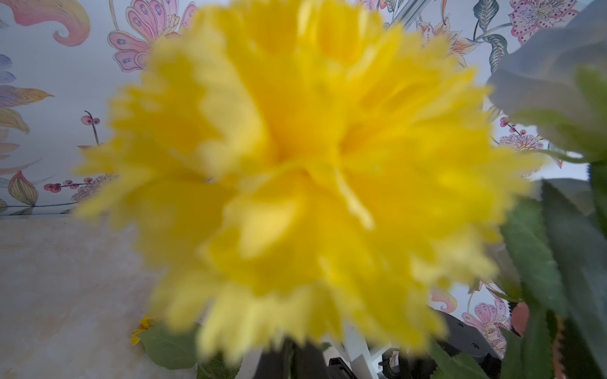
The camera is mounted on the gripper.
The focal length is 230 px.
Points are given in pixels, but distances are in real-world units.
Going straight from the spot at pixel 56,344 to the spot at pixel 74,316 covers 3.0 centimetres.
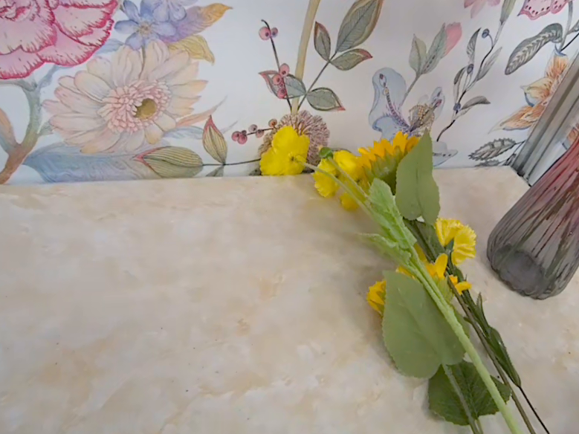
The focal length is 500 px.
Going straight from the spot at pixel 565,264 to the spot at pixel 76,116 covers 52.1 centimetres.
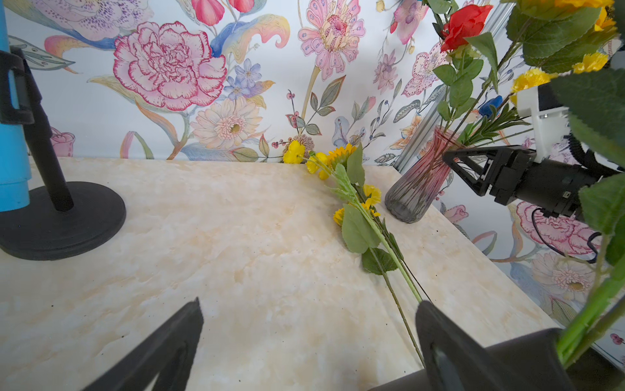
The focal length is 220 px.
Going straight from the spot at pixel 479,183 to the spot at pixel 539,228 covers 46.1 centimetres.
